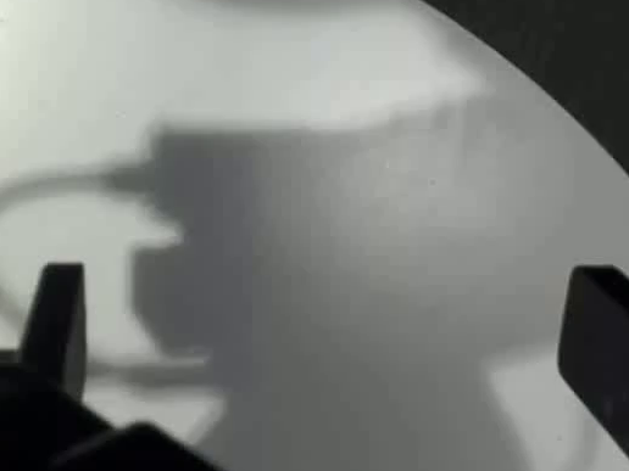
**In three-dimensional space, how far apart are pixel (x=211, y=136) and pixel (x=463, y=108)? Reply in plain English.**
The straight-line distance between pixel (x=211, y=136) and pixel (x=463, y=108) is 12.9 cm.

**How far does pixel (x=273, y=262) lie from the point of view of this shot? Reply in plain English.**
Seen from the camera, pixel (x=273, y=262) lies at a depth of 45.1 cm.

**Please estimate how far pixel (x=541, y=329) lies from pixel (x=301, y=102). Reply in plain English.**
The Euclidean distance from pixel (x=541, y=329) to pixel (x=301, y=102) measures 17.6 cm.

**pixel (x=463, y=108) further than 21 cm from cam**
yes

**If you measured from the camera, how much farther would pixel (x=541, y=329) be than pixel (x=211, y=136)? Reply in plain English.**
With pixel (x=211, y=136) set to zero depth, pixel (x=541, y=329) sits at 6.6 cm.

